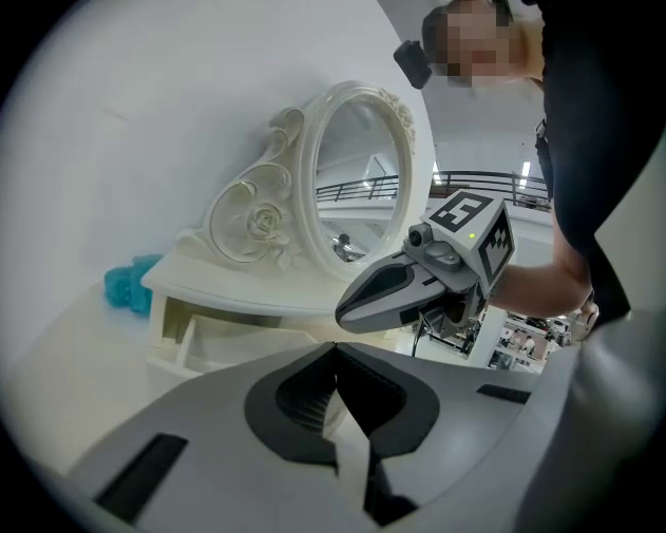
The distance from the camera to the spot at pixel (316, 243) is 0.338 metres.
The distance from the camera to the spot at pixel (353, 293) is 0.164 metres.
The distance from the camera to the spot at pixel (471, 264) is 0.108 metres.
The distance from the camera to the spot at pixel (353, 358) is 0.086 metres.
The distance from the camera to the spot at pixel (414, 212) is 0.690 metres.
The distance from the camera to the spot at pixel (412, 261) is 0.168 metres.
